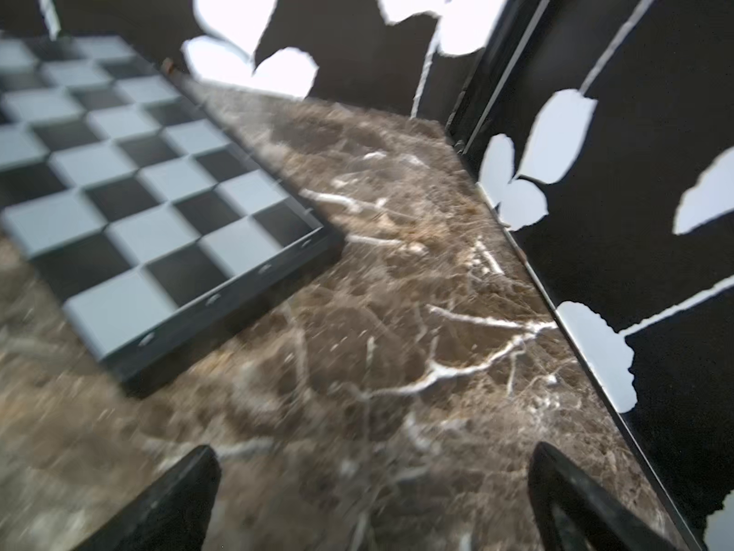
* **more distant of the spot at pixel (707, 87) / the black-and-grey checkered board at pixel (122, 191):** The spot at pixel (707, 87).
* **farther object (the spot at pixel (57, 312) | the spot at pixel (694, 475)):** The spot at pixel (694, 475).
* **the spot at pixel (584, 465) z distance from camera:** 19.2 cm.
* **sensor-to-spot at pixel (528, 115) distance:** 38.2 cm.
